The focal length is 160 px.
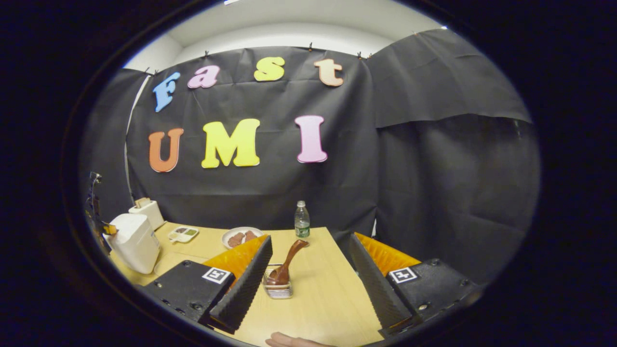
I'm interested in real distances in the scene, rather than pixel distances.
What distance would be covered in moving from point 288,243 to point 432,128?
890mm

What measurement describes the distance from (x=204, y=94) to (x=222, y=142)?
404mm

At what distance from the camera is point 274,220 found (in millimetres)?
842

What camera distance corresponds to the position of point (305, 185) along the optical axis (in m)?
0.857

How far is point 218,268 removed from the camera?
7.2 centimetres

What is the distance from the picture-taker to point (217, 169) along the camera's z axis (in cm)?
76.0

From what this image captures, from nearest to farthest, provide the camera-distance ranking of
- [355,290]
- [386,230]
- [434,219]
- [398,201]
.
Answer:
[355,290]
[434,219]
[398,201]
[386,230]

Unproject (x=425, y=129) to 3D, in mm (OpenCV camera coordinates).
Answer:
(565, -258, 547)

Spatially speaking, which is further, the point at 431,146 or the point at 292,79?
the point at 292,79

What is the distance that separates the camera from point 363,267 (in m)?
0.094

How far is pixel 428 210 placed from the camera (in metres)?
0.559

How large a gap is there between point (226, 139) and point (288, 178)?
1.446ft

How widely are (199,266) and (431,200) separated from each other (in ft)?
2.661

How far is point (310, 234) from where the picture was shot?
2.277 feet

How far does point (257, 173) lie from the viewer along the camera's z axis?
31.66 inches

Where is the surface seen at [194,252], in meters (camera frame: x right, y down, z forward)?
(-0.483, 0.362, 0.443)

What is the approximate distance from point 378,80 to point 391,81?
0.127 metres

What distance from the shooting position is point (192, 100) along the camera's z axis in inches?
25.11

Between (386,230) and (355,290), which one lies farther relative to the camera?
(386,230)

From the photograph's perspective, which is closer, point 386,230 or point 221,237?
point 221,237

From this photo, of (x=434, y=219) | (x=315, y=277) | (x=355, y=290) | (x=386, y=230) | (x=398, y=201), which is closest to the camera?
(x=355, y=290)

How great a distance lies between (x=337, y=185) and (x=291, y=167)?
0.300 m

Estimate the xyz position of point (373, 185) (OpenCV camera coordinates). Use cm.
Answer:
(41.2, 6.1, 91.6)
